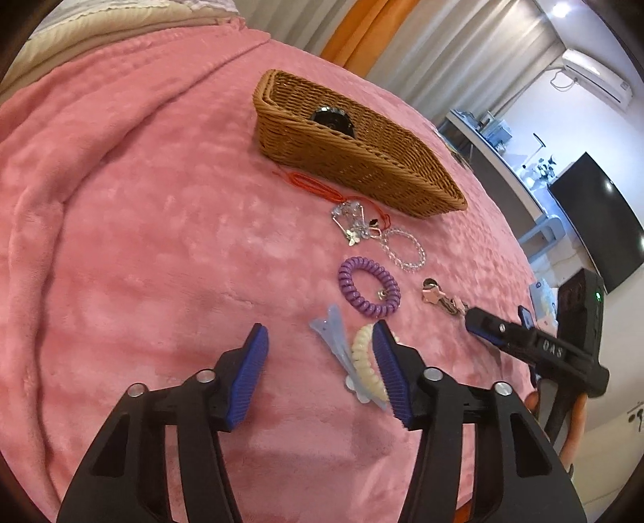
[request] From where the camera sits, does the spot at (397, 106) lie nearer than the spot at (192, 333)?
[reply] no
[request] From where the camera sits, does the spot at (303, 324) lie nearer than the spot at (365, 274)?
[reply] yes
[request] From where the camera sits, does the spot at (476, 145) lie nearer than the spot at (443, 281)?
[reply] no
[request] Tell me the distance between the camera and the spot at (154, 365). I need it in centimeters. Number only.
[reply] 9.3
